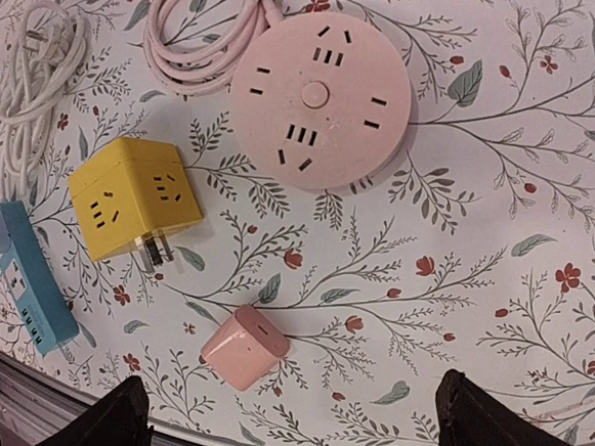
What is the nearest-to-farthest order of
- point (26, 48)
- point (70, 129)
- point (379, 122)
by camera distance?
1. point (379, 122)
2. point (26, 48)
3. point (70, 129)

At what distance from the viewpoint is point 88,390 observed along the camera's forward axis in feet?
0.961

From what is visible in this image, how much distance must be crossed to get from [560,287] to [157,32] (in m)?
0.331

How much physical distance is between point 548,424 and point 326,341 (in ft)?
0.605

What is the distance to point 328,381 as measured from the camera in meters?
0.221

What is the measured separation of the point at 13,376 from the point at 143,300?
13.17 inches

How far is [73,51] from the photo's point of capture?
9.27 inches

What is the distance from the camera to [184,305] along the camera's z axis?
0.244 metres

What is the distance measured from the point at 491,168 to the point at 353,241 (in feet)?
0.308

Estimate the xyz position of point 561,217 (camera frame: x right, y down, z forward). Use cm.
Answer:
(16.1, -0.3, 17.1)

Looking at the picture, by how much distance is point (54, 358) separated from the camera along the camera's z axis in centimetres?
30.4

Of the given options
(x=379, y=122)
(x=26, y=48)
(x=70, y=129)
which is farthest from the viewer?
(x=70, y=129)

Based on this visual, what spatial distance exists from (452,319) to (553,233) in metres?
0.083

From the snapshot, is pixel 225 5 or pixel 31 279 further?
pixel 31 279

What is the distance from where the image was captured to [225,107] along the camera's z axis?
0.721 ft

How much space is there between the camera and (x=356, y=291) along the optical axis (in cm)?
21.0

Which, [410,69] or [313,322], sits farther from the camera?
[313,322]

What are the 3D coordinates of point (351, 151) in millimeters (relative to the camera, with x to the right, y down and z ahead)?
(28, -36, 174)

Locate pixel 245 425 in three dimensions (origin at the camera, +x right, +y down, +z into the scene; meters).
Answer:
(-0.040, 0.160, 0.244)

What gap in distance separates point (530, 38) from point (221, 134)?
212mm

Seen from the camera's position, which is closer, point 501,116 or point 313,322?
point 501,116

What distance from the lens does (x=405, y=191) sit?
196 millimetres

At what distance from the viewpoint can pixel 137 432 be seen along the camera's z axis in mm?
82
